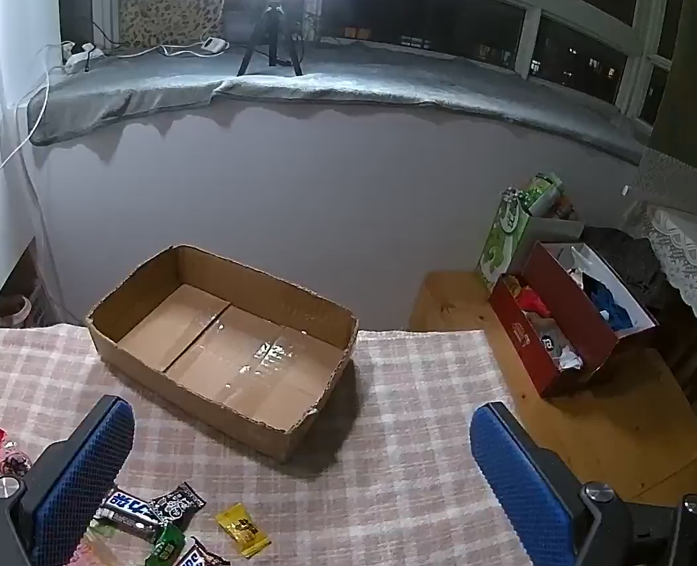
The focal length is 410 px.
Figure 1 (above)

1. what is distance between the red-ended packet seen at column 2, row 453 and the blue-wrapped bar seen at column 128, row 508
approximately 0.162 m
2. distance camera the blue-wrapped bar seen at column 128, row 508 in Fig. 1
approximately 0.268 m
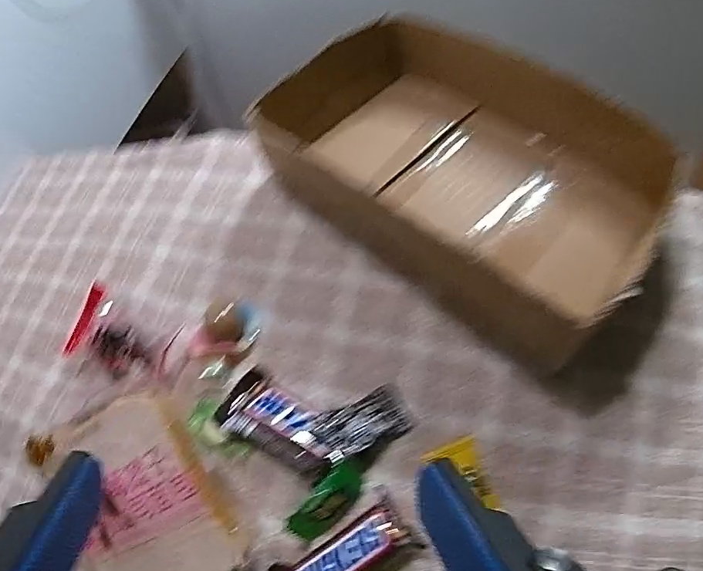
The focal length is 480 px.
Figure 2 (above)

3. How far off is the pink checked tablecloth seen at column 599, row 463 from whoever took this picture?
approximately 0.215 m
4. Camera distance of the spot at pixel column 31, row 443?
approximately 0.191 m
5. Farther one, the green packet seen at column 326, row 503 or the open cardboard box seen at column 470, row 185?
the open cardboard box
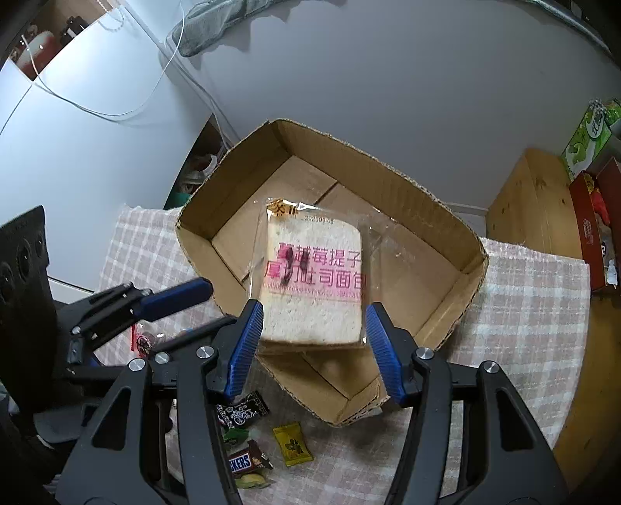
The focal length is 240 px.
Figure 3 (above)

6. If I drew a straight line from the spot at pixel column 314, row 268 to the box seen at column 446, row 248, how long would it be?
approximately 0.114 m
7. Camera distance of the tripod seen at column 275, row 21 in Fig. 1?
approximately 0.690 m
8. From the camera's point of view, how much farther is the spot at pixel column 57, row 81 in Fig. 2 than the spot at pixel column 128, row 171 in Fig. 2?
approximately 0.112 m
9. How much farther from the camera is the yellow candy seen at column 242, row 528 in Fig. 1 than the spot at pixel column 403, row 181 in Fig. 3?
0.114 m
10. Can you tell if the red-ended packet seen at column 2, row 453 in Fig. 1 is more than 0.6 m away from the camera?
no
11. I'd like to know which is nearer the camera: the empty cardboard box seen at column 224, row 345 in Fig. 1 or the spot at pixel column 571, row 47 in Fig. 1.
the empty cardboard box seen at column 224, row 345 in Fig. 1
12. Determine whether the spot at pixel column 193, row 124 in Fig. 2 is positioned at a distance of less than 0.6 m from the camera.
no
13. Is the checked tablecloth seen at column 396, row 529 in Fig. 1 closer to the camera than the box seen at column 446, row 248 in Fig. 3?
no
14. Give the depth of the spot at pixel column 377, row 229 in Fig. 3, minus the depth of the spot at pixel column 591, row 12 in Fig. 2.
-0.325 m
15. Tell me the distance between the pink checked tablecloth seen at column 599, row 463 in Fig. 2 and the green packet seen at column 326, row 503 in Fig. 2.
approximately 0.147 m
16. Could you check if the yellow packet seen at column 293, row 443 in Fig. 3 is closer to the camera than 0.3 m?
yes
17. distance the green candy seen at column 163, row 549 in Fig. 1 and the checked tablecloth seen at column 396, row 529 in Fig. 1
approximately 0.201 m
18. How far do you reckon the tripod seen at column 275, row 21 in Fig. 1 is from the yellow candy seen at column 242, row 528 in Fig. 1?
approximately 0.838 m
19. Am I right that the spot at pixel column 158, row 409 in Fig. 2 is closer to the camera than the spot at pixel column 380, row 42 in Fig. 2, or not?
yes
